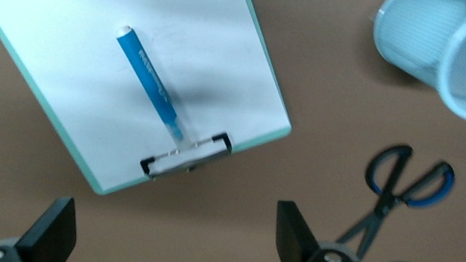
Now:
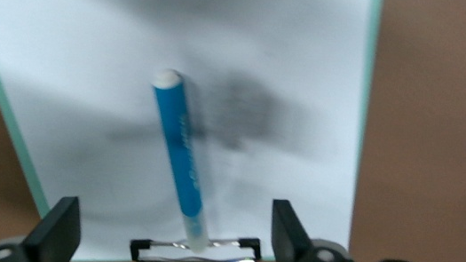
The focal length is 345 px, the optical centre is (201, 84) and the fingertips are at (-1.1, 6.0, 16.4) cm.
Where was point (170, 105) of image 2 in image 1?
[130, 46]
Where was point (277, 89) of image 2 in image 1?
[194, 18]
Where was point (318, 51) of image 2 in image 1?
out of view
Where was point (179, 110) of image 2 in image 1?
[137, 48]
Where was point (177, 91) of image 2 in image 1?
[131, 34]
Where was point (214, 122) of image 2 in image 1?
[164, 53]
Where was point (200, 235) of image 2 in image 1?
[182, 138]
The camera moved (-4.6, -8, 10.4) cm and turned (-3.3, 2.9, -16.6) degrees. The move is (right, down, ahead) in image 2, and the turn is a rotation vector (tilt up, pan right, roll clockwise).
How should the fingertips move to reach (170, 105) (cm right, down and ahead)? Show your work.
In image 1: (130, 46)
Lens distortion: small
With the camera's turn undone = (130, 46) rotated by (3.3, -2.9, 16.6) degrees = (128, 4)
Disparity in y = 4 - 105 = -101 px
Pixels from centre = 4 - 84 = -80 px
Depth = (focal length × move down - pixels from centre × move ahead) / disparity = (345 × (-8) - (-80) × 10.4) / (-101) = (-2760 - (-832)) / (-101) = -1928 / (-101) = 19.1 cm
Right of the camera = (x - centre x) × depth / focal length = (170 - 201) × 19.1 / 345 = -1.7 cm
Down from the camera = (y - centre y) × depth / focal length = (105 - 84) × 19.1 / 345 = 1.2 cm
Offset = (right, down, depth) - fingertips = (-1.7, 1.2, 19.1) - (-1.1, 6.0, 16.4) = (-0.6, -4.8, 2.7) cm
Would the fingertips close on that exact spot? no
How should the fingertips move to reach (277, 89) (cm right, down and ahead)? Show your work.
In image 1: (194, 18)
Lens distortion: small
With the camera's turn undone = (194, 18) rotated by (3.3, -2.9, 16.6) degrees = (199, -4)
Disparity in y = -4 - 89 = -93 px
Pixels from centre = -4 - 84 = -88 px
Depth = (focal length × move down - pixels from centre × move ahead) / disparity = (345 × (-8) - (-88) × 10.4) / (-93) = (-2760 - (-915.2)) / (-93) = -1844.8 / (-93) = 19.8 cm
Right of the camera = (x - centre x) × depth / focal length = (277 - 201) × 19.8 / 345 = 4.4 cm
Down from the camera = (y - centre y) × depth / focal length = (89 - 84) × 19.8 / 345 = 0.3 cm
Offset = (right, down, depth) - fingertips = (4.4, 0.3, 19.8) - (-1.1, 6.0, 16.4) = (5.5, -5.7, 3.4) cm
Would the fingertips close on that exact spot? no
